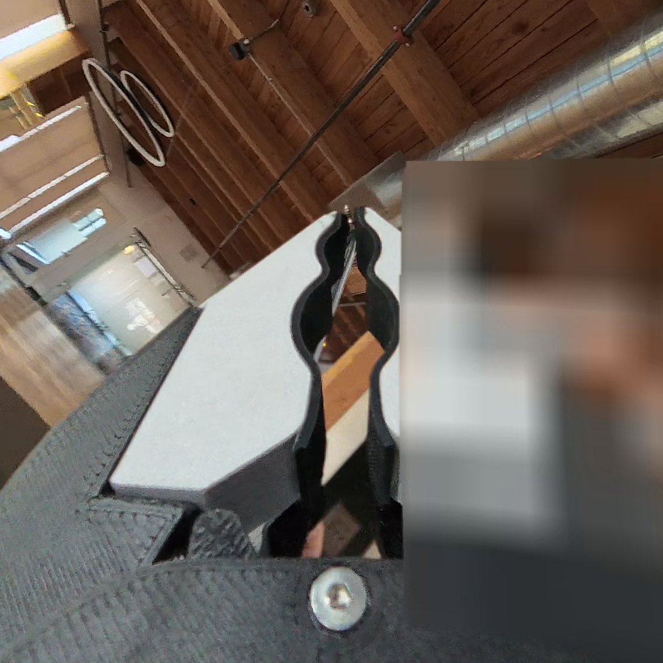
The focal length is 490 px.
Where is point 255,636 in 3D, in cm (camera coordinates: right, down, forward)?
(-0.7, 2.9, 5.3)

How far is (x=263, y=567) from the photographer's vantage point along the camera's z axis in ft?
0.190

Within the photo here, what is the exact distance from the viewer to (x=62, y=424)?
7.9cm

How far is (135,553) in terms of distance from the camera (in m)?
0.064

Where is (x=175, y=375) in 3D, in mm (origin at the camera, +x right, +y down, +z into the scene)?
(-26, 6, 84)

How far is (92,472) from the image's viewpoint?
0.236 ft

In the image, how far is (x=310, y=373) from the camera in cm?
8.3

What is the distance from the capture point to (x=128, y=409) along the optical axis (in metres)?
0.080

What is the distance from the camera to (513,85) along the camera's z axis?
94.26 inches

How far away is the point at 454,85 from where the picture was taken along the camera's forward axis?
2.642 m

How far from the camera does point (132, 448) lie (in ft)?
0.244
